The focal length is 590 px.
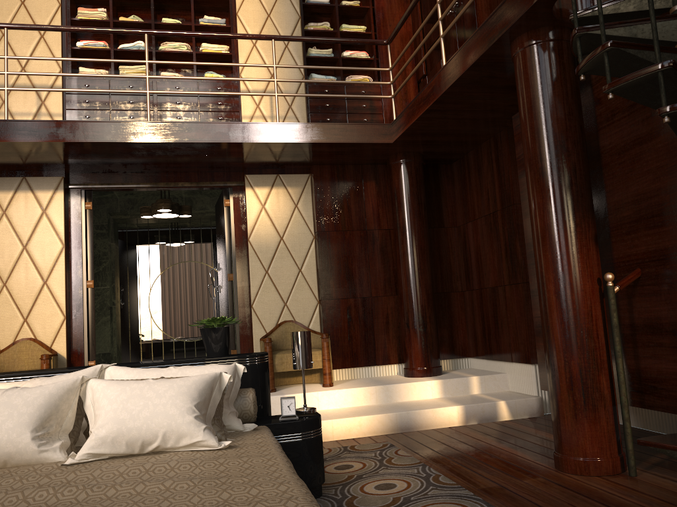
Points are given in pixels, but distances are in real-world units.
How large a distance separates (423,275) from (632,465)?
8.24ft

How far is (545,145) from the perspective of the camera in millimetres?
2931

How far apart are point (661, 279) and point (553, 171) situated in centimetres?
70

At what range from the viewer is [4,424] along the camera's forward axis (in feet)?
6.37

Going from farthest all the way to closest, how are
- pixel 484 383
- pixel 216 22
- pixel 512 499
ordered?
pixel 216 22 → pixel 484 383 → pixel 512 499

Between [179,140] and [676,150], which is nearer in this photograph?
[676,150]

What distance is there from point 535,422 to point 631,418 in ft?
2.03

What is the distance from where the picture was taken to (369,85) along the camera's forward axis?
568 cm

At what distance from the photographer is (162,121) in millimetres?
4381

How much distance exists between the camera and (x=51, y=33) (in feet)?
16.4

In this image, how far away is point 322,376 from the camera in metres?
4.90

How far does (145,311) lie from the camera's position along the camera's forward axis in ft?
22.0

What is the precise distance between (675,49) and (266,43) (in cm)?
379

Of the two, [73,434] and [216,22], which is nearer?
[73,434]

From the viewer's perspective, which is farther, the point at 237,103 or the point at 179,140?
the point at 237,103

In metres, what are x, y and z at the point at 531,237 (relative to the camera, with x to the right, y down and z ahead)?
(1.22, -0.10, 3.72)

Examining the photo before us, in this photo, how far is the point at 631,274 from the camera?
2.80 metres

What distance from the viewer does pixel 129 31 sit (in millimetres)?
4443

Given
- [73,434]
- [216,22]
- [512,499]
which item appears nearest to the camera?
[73,434]

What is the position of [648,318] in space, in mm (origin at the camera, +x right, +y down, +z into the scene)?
(1465, 308, 2774)

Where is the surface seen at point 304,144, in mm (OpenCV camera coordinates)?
(-270, -868, 4650)

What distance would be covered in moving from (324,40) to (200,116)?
1.32 m

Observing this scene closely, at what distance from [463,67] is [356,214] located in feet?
6.79
